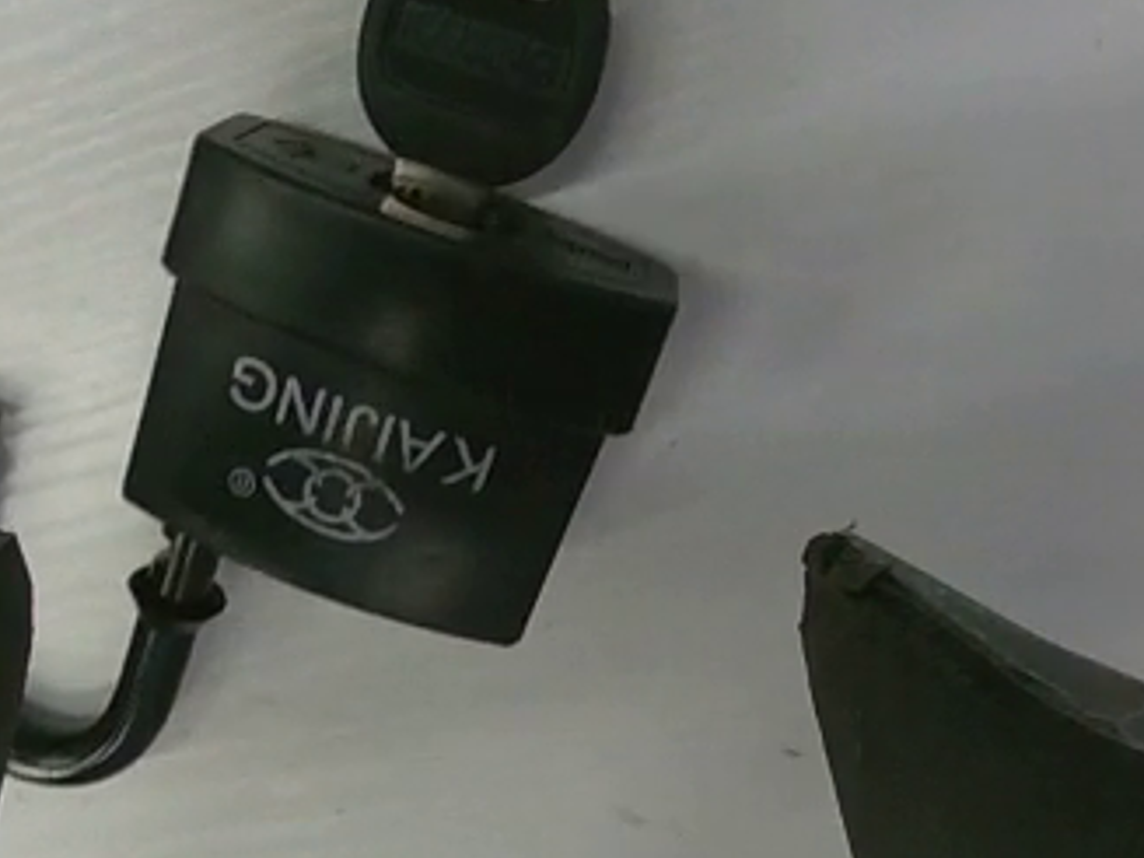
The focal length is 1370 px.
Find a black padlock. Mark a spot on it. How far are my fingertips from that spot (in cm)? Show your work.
Where the fingertips would meet: at (413, 562), depth ~ 14.9 cm
Black padlock: at (386, 400), depth ~ 15.1 cm
Ahead = object depth - fingertip depth = 15.1 - 14.9 = 0.2 cm
Right of the fingertips ~ -0.3 cm
Down from the fingertips ~ -1.8 cm
Distance = sqrt(ahead**2 + right**2 + down**2) = sqrt(0.2**2 + (-0.3)**2 + (-1.8)**2) = 1.8 cm
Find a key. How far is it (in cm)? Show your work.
Position in the image: (481, 71)
Edges: (361, 97), (607, 44)
Size in the image = sqrt((607 - 361)**2 + (97 - 44)**2) = 252 px
Physical size ~ 2.7 cm
Distance from the camera = focal length * physical size / size in the image = 1370 * 2.7 / 252 = 14.7 cm
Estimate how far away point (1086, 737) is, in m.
0.089
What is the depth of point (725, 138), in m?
0.165
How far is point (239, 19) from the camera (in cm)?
16.6
